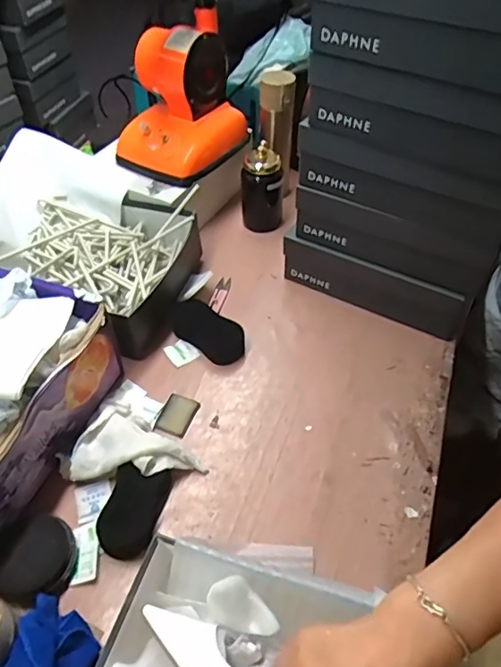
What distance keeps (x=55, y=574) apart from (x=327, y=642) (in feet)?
1.20

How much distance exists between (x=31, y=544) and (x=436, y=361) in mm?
595

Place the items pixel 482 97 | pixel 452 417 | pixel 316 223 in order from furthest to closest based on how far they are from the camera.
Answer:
pixel 452 417
pixel 316 223
pixel 482 97

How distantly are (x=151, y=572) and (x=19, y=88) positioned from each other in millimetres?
922

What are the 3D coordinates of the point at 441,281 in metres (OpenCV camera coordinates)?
(0.276, -0.076, 0.750)

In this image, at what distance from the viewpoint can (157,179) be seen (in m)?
0.92

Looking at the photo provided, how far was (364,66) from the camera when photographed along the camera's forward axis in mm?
594

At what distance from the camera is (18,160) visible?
90.6 centimetres

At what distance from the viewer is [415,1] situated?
52.4 cm

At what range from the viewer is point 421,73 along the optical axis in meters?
0.57

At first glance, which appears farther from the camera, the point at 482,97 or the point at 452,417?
the point at 452,417

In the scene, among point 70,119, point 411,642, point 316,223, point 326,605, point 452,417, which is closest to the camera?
point 411,642

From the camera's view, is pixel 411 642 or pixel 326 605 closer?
pixel 411 642

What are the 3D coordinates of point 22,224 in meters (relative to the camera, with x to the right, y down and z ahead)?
(-0.390, -0.186, 0.890)

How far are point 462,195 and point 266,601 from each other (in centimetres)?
50.0

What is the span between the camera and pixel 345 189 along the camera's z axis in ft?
2.40

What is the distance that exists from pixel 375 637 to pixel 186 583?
26.4cm

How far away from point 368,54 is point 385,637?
0.57 metres

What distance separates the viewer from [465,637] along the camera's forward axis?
32.6cm

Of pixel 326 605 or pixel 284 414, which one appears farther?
pixel 284 414

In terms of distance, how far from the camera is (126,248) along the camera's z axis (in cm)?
88.6

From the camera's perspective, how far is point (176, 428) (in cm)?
71.6

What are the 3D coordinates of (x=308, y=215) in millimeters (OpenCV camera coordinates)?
(89, -182, 797)
